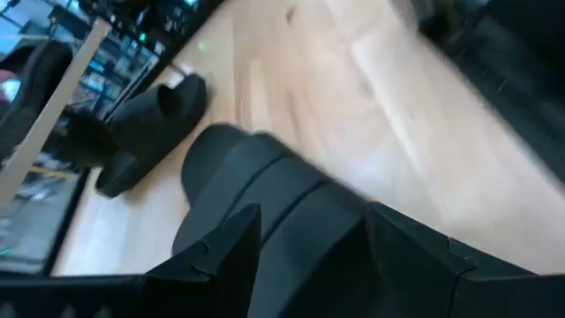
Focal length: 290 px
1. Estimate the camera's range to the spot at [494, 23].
It's 14.2 centimeters away.
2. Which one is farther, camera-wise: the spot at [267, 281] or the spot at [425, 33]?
The spot at [425, 33] is the farther one.
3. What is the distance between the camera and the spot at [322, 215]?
11.6 centimeters from the camera.
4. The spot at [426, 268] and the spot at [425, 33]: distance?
Looks like 15.9 centimeters.
